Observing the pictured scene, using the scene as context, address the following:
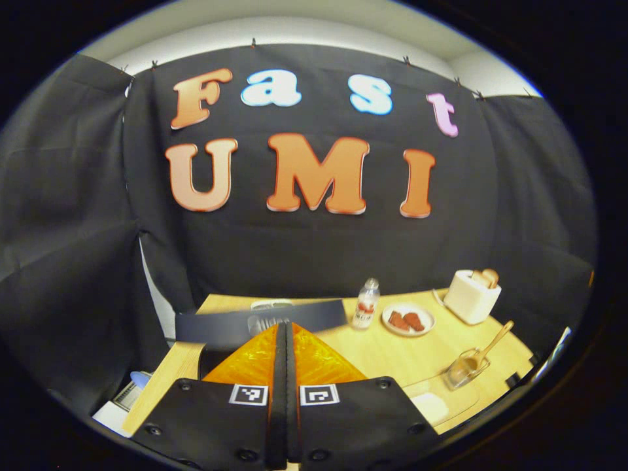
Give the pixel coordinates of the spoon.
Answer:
(500,336)

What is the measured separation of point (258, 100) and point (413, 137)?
2.028 ft

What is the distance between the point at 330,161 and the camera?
2.284ft

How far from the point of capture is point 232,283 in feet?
2.662

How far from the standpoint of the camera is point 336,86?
61.6 cm

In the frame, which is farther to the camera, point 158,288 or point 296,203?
point 158,288

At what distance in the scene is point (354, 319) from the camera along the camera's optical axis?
59.7 cm

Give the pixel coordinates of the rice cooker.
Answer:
(261, 324)

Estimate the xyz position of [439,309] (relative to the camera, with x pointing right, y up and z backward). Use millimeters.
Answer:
(514, -323, -680)

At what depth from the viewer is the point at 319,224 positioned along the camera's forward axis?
0.753 metres

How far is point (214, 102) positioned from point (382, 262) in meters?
0.986

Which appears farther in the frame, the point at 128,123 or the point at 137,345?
the point at 137,345

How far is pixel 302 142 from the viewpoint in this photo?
2.191ft

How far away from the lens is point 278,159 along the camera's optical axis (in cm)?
67.9

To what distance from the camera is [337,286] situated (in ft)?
2.697

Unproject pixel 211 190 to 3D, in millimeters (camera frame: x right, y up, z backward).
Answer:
(-377, 197, -696)

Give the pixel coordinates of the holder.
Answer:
[461, 373]

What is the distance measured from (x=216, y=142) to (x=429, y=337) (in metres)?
1.060

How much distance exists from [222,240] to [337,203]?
46.3cm
